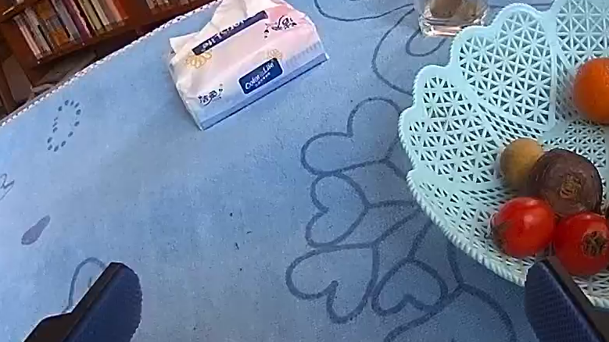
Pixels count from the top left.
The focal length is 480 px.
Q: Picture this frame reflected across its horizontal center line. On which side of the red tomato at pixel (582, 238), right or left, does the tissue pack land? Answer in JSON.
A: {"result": "left"}
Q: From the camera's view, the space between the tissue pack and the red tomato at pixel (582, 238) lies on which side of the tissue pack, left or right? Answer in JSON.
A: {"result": "right"}
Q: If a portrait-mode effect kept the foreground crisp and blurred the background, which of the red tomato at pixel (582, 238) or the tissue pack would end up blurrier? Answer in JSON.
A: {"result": "the tissue pack"}
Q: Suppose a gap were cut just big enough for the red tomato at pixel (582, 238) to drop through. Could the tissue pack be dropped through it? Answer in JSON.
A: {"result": "no"}
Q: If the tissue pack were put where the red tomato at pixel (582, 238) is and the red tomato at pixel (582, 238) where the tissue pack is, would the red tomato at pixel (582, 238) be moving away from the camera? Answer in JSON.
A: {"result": "yes"}
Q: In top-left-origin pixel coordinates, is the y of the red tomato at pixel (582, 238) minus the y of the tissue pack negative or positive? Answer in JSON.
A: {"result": "positive"}
